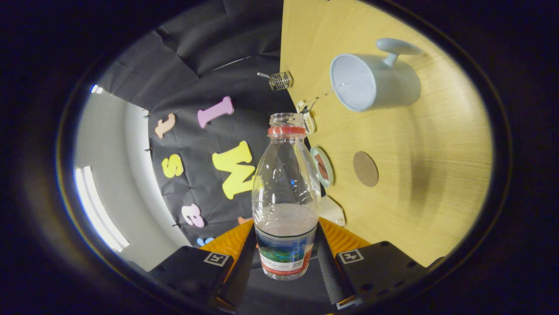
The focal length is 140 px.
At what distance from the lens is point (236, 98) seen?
829mm

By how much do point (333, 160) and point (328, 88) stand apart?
312 millimetres

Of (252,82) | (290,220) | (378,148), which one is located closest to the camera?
(290,220)

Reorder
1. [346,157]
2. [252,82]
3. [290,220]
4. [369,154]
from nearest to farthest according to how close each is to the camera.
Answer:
[290,220] < [369,154] < [346,157] < [252,82]

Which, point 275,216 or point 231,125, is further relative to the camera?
point 231,125

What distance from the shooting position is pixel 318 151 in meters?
0.60

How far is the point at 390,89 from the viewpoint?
0.285ft

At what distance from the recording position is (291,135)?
0.10 m

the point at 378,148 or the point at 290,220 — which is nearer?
the point at 290,220

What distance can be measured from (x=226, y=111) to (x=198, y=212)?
35.19 inches

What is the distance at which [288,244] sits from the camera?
9.4cm

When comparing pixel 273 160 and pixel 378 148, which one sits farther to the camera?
pixel 378 148

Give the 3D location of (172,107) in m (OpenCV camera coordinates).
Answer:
(-0.965, -0.553, 0.864)

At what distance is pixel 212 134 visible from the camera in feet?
2.81

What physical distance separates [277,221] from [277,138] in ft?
0.23

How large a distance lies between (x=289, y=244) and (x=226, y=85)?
1.10 m

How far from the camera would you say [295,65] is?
1.561 feet

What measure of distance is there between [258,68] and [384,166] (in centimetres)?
103.7

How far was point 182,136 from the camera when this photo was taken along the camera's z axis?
881mm

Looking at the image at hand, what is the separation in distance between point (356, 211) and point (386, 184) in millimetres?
255

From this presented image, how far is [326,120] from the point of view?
0.47 metres

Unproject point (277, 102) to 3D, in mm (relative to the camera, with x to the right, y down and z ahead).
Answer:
(-39, -429, 814)

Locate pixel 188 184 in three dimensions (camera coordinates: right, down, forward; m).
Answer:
(-0.725, 0.191, 0.909)
